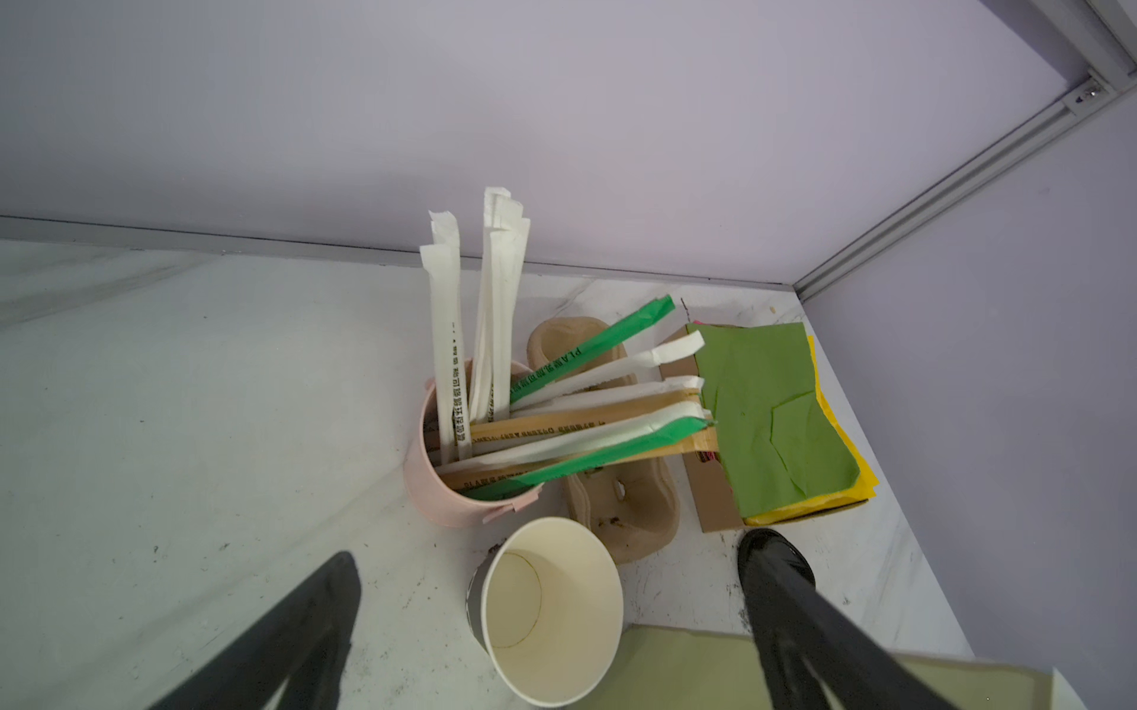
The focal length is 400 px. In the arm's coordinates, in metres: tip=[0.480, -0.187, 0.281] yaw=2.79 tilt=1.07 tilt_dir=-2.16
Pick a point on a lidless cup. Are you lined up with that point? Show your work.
Lidless cup: at (554, 614)
Where the gripper would land if lowered vertically: (416, 608)
Offset right in the image ≈ 0.093 m
Offset up in the image ≈ -0.005 m
Image right, in the arm's axes = (cos(yaw), sin(yaw)) = (cos(2.79), sin(2.79)) = (-0.939, 0.344)
Image up, in the arm's axes = (-sin(yaw), cos(yaw)) = (-0.344, -0.939)
Move = offset right × image right + offset up × image up = 0.093 × (-0.939, 0.344) + (-0.005) × (-0.344, -0.939) = (-0.086, 0.037) m
New position = tip + move = (0.480, -0.187) + (-0.086, 0.037) = (0.394, -0.150) m
Length of the move = √((-0.086)² + 0.037²) = 0.094 m
Lined up (within 0.02 m)? 0.094 ≥ 0.02, so no
